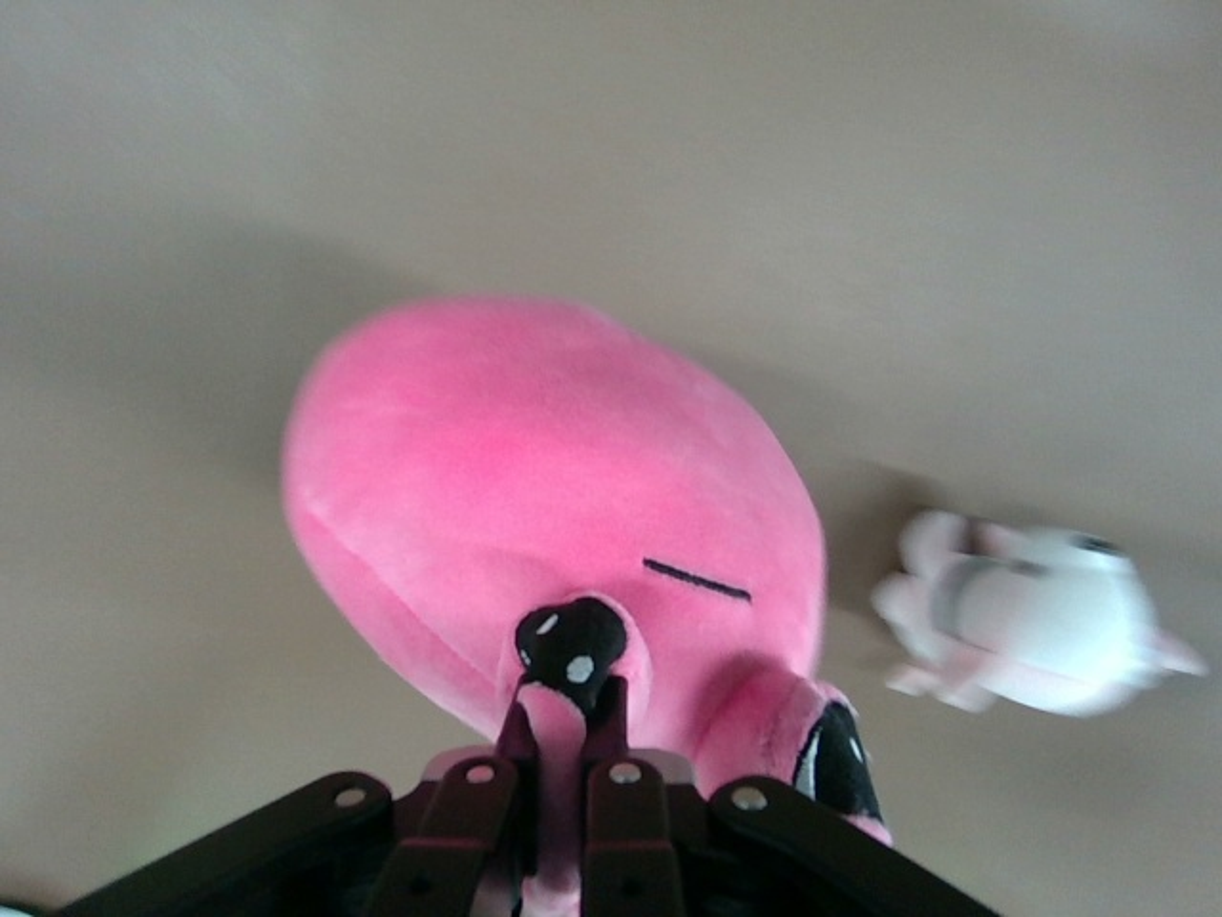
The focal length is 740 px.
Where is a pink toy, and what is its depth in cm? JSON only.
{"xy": [531, 501], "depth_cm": 18.2}
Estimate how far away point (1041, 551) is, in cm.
44.3
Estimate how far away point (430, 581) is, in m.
0.175
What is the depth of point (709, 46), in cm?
43.7
